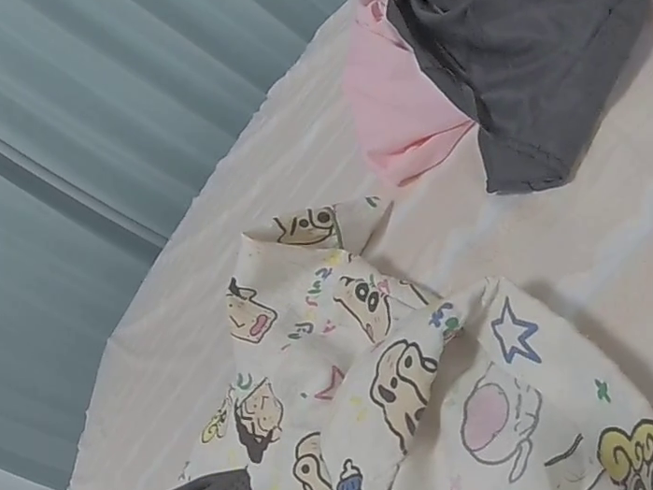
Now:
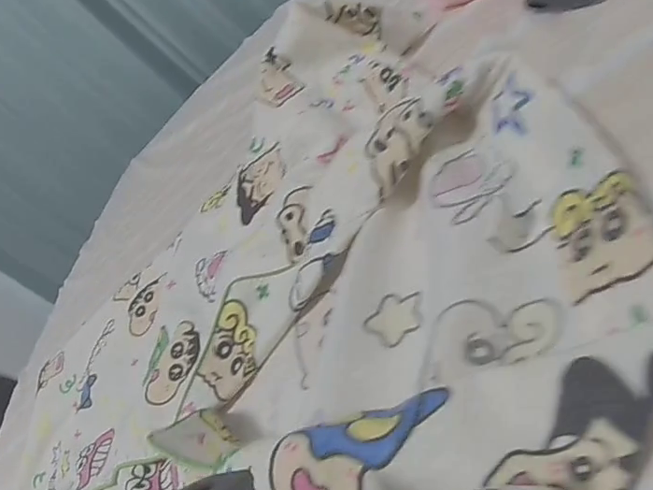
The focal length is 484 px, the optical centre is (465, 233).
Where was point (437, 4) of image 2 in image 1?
[388, 181]
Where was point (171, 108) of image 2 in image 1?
[136, 278]
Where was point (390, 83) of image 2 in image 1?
[369, 302]
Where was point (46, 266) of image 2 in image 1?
[46, 456]
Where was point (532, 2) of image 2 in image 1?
[493, 183]
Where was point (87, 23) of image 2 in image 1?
[33, 209]
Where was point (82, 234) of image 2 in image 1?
[73, 417]
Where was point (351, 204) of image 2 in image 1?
[373, 456]
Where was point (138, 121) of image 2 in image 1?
[105, 295]
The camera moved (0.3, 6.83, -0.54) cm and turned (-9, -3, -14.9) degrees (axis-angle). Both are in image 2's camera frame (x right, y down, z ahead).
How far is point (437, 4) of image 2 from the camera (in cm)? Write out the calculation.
Match in image 1: (388, 181)
Lens distortion: too large to triangulate
Estimated depth: about 33.2 cm
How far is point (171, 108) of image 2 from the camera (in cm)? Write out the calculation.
Match in image 1: (136, 278)
Lens distortion: too large to triangulate
Estimated depth: about 152.1 cm
